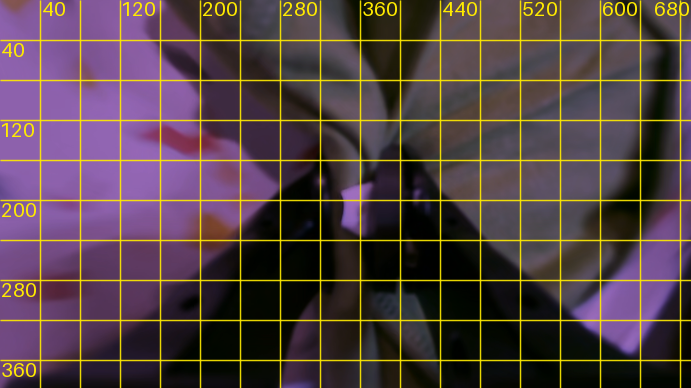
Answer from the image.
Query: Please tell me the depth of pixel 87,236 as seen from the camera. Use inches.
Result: The depth is 3.5in.
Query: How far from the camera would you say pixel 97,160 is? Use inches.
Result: The camera is 3.5in from pixel 97,160.
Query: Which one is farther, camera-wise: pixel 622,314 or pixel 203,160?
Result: It would be pixel 622,314.
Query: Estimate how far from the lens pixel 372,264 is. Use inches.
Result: I'd say 3.8in.
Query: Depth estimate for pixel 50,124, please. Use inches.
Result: Approximately 3.2in.
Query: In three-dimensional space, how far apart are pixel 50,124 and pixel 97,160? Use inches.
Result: Roughly 0.5in.
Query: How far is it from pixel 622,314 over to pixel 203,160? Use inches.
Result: Around 8.7in.
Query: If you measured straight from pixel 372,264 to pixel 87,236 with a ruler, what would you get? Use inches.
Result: It's about 2.9in.
